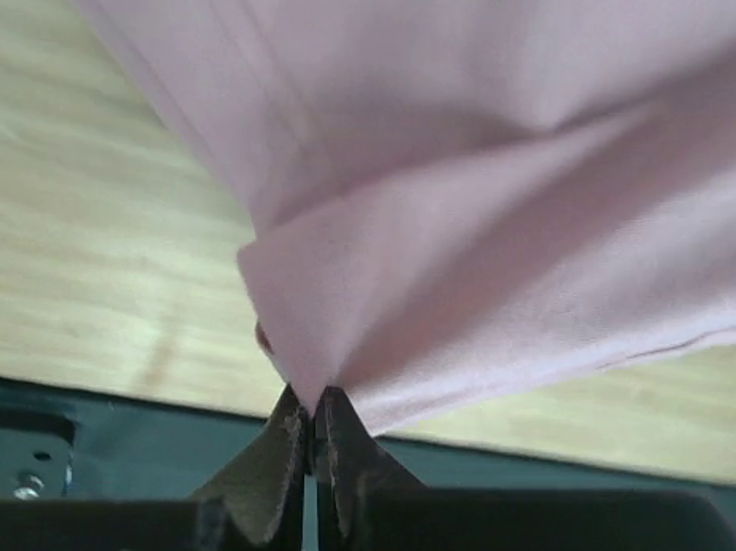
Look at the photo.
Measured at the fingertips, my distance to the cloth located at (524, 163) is 77 mm.
